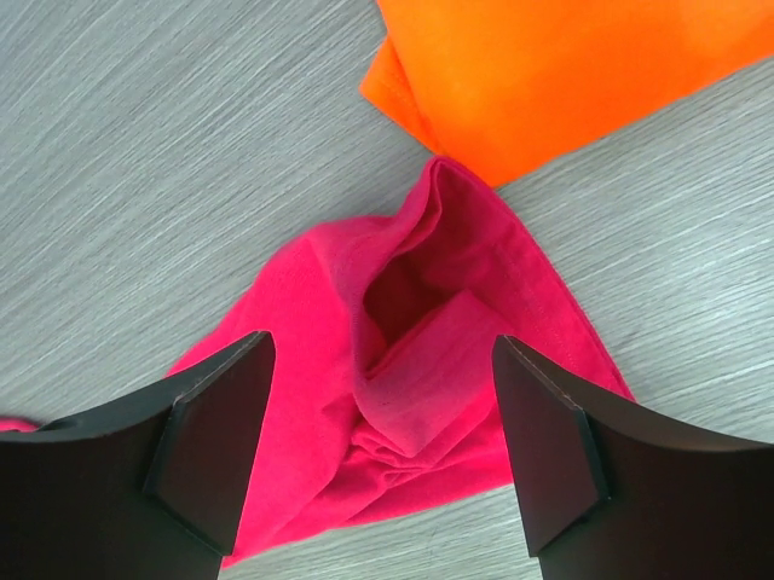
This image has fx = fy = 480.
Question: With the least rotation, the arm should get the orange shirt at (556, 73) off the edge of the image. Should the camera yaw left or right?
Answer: left

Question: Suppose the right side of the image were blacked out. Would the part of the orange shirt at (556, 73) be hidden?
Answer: yes

